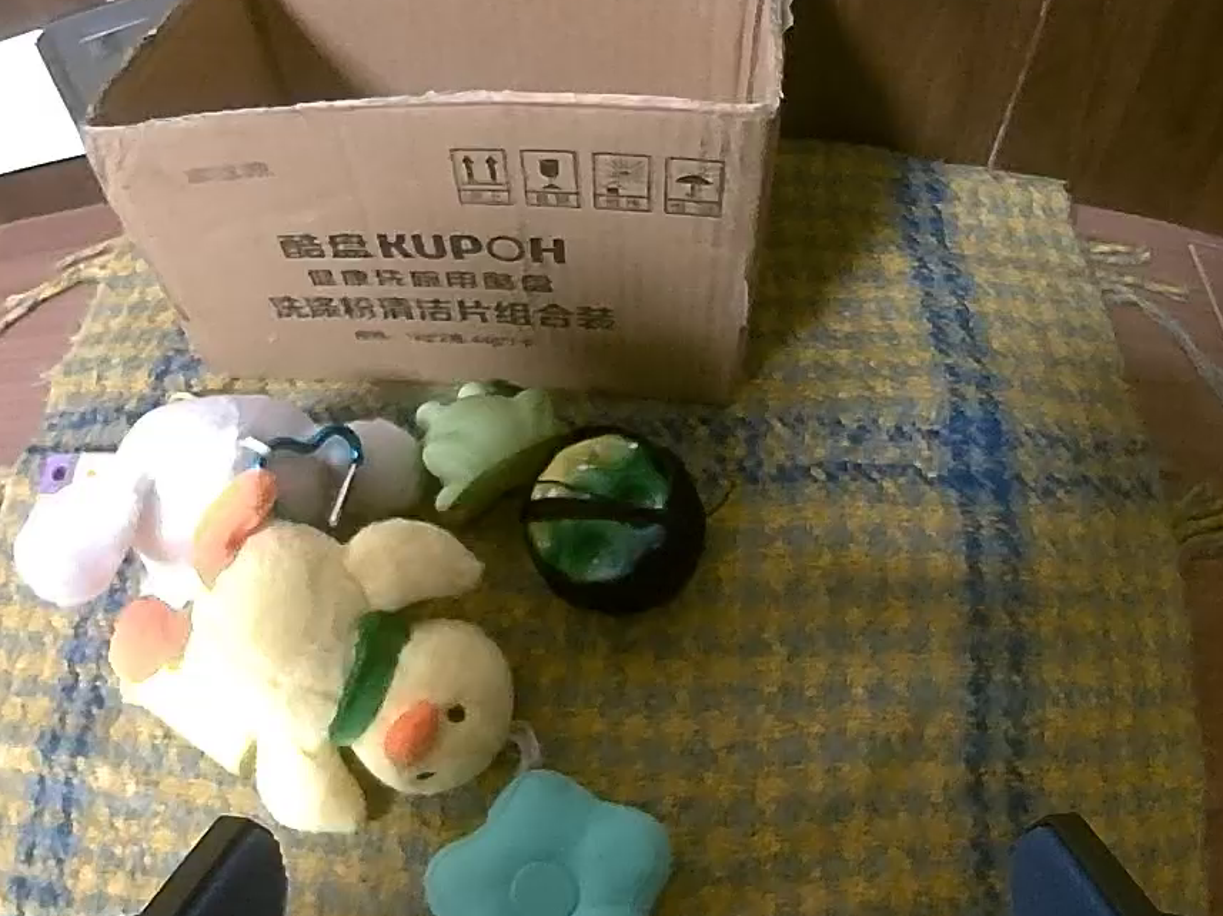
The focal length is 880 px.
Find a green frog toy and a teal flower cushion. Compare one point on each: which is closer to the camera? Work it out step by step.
Green frog toy: at (485, 438), depth ≈ 31.0 cm
Teal flower cushion: at (557, 909), depth ≈ 23.9 cm
Compare the depths: 23.9 < 31.0
Answer: teal flower cushion
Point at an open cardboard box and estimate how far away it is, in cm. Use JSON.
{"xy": [464, 247], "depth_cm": 28.4}
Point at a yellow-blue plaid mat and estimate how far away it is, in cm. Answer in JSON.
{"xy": [849, 662], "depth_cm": 30.8}
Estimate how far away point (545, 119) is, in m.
0.233
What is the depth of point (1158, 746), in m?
0.291
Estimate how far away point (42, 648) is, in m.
0.309
